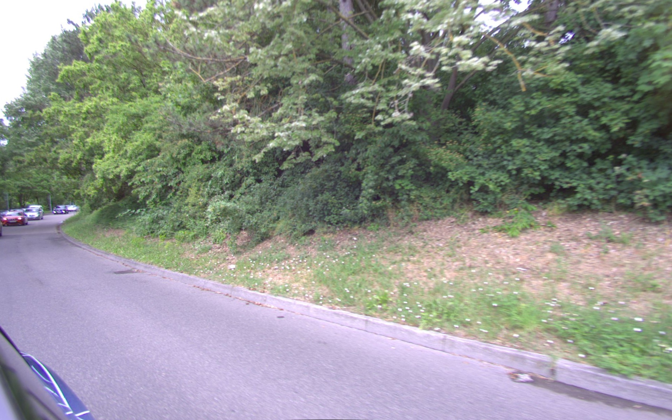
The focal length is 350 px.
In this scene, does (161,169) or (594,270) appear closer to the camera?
(594,270)

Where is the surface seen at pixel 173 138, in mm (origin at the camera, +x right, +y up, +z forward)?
(-5670, 2483, 12583)

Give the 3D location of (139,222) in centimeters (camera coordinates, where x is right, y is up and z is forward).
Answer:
(-731, -50, 1333)

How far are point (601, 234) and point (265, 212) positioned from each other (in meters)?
6.97

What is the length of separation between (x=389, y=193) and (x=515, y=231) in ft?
8.78

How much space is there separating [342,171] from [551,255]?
4495mm

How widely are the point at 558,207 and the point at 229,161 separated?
912cm

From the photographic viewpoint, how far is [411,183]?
7.21 m

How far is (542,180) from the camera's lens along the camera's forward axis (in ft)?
19.9

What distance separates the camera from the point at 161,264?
29.6ft

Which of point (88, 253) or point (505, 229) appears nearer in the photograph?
point (505, 229)

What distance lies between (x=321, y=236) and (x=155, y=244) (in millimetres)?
6850

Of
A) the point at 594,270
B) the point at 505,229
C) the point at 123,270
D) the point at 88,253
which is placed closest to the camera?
the point at 594,270

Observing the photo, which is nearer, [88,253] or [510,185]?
[510,185]

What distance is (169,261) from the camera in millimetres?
8969

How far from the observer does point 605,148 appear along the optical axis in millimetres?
5507

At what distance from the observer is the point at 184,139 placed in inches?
455

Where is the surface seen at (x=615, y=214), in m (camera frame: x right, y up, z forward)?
(4.34, -0.09, 5.34)

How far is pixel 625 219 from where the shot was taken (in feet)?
17.0

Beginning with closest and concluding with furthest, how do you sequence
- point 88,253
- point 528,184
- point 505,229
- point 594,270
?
point 594,270 → point 505,229 → point 528,184 → point 88,253

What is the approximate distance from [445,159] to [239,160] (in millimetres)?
6568

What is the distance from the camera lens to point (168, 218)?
12289mm

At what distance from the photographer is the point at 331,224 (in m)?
7.65
